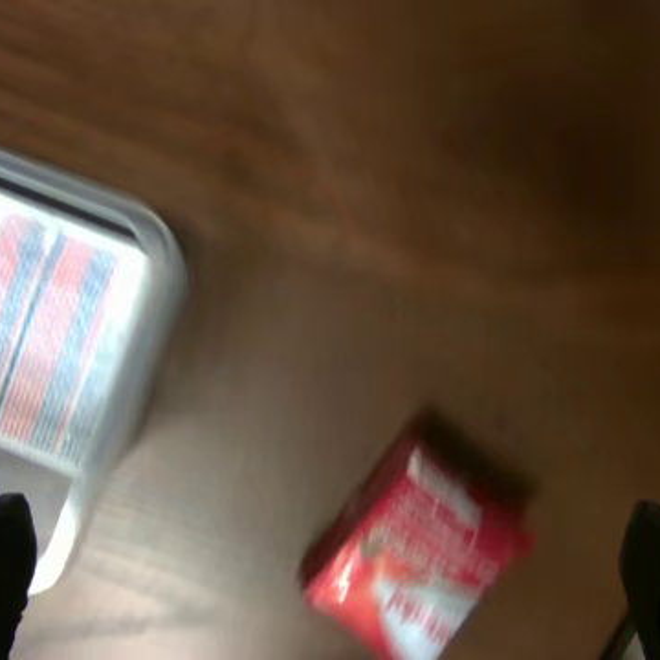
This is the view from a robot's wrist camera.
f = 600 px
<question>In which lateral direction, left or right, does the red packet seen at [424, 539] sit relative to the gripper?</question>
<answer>Right.</answer>
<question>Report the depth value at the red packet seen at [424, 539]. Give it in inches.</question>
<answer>10.1 inches.</answer>
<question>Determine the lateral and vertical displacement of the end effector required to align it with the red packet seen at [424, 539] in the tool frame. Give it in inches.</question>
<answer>Right 1.6 inches, down 4.7 inches.</answer>
